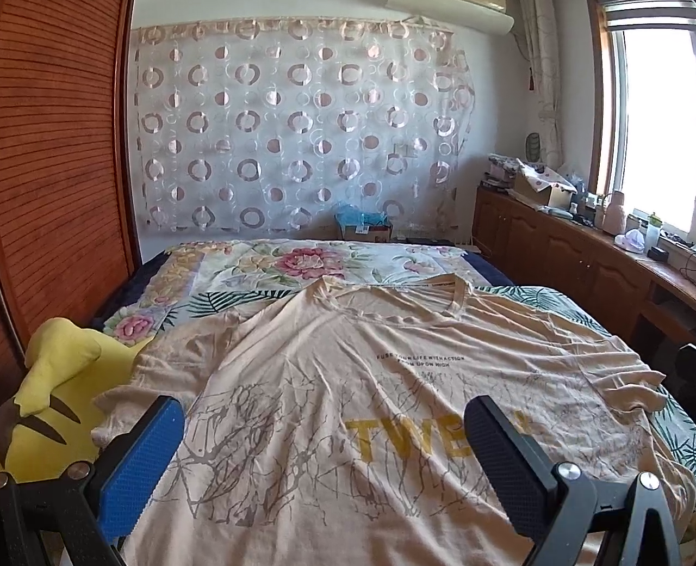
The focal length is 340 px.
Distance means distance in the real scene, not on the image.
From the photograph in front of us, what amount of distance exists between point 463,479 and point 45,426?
1.607 ft

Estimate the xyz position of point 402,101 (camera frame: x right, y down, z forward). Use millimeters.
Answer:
(361, -1150, 1899)

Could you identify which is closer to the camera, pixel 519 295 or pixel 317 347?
pixel 317 347

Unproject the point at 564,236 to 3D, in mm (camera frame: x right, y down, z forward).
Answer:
(1102, -253, 1445)

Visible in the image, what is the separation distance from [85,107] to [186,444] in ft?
3.44

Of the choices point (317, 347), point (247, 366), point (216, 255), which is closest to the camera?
point (247, 366)

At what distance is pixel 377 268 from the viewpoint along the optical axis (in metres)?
1.31

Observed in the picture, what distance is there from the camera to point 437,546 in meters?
0.16

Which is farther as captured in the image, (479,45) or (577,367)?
(479,45)

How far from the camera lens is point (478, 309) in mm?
457

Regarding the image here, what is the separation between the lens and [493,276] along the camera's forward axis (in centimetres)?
133.3

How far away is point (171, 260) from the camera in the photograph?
1.16 meters

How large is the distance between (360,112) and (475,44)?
1.02 metres

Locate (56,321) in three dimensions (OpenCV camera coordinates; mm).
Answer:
(-467, 52, 389)

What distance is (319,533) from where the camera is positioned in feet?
0.56

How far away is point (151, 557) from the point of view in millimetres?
128

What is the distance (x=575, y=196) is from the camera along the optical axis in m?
1.60

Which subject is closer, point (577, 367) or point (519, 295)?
point (577, 367)

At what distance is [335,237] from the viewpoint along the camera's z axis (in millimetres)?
2179

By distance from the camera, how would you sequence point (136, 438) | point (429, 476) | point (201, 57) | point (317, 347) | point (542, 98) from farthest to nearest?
point (542, 98), point (201, 57), point (317, 347), point (429, 476), point (136, 438)

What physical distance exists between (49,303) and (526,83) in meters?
2.92

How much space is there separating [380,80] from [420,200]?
0.83 meters

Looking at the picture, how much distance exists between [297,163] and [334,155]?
22.9cm
